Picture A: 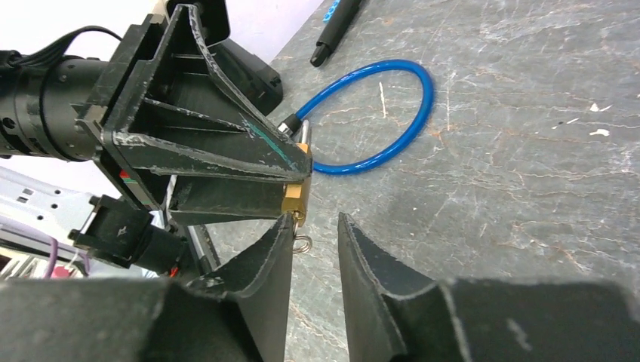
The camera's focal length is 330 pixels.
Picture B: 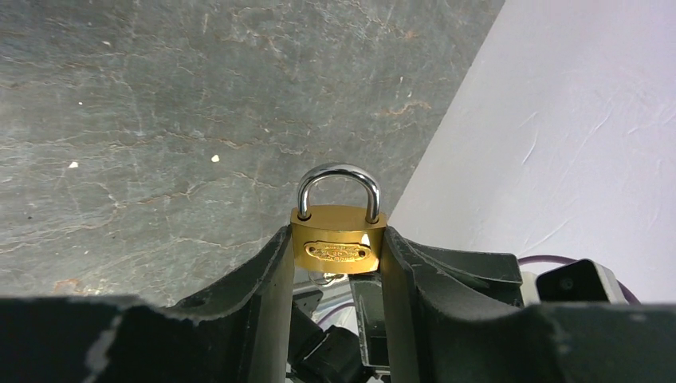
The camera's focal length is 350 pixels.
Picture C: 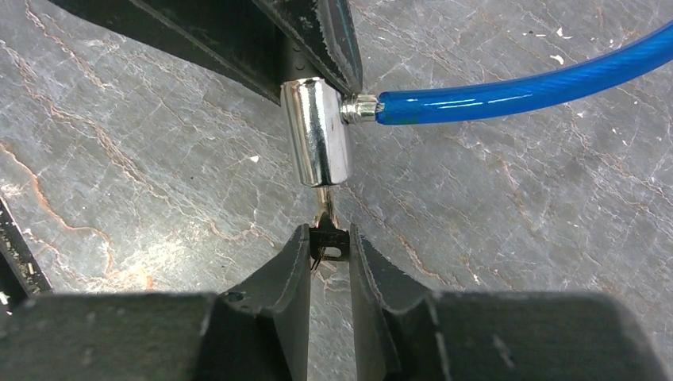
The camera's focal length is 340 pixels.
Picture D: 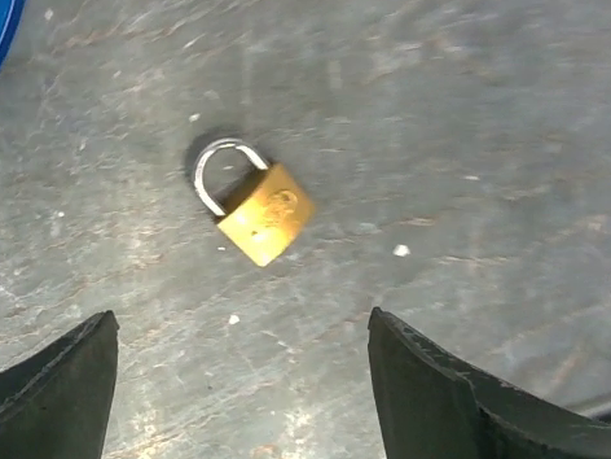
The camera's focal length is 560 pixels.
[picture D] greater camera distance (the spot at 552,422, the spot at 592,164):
the spot at 592,164
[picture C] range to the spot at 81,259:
0.179 meters
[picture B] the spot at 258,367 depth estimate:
0.072 meters
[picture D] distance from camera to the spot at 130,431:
0.254 meters
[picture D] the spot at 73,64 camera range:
0.192 meters
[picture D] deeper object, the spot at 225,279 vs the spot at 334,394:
the spot at 334,394
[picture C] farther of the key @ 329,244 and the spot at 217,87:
the spot at 217,87
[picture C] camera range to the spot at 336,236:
0.138 meters
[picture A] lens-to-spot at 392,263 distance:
0.088 meters
